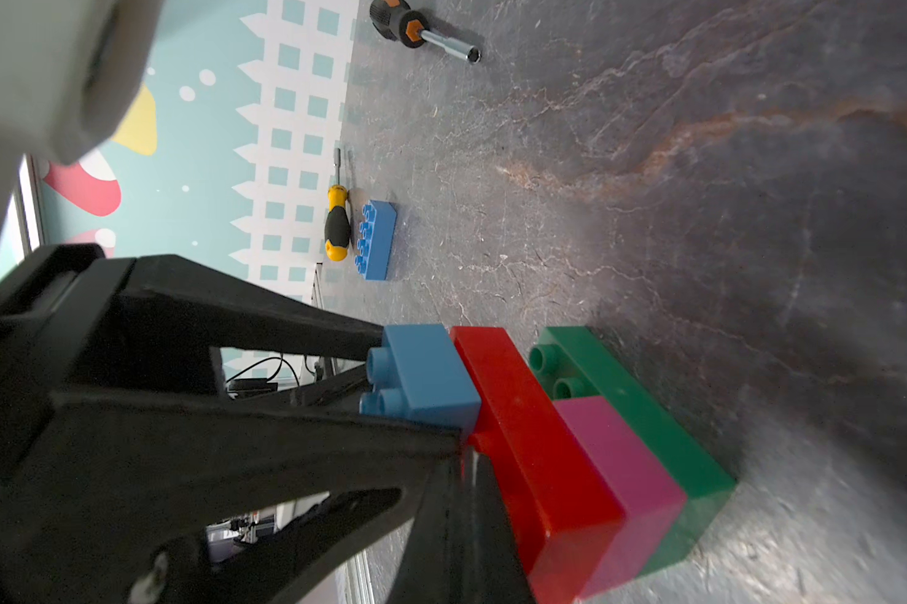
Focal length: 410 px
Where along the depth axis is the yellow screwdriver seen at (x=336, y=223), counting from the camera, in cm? 53.7cm
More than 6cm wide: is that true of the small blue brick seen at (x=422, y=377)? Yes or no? no
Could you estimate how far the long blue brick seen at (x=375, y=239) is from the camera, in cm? 37.8cm
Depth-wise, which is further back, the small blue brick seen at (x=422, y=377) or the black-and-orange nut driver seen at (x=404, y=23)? the black-and-orange nut driver
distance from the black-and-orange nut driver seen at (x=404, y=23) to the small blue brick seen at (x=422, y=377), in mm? 293mm
